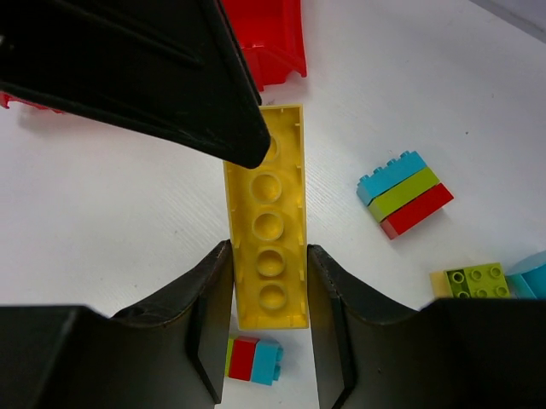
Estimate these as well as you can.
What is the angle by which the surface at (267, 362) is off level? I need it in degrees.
~1 degree
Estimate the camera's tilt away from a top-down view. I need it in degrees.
~16 degrees
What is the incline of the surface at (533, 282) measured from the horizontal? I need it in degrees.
~8 degrees
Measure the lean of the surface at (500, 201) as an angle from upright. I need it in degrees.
~90 degrees
